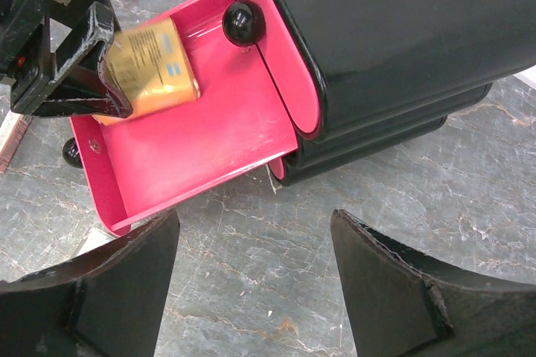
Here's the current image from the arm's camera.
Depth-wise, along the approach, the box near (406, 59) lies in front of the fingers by 9.8 cm.
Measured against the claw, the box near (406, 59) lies right.
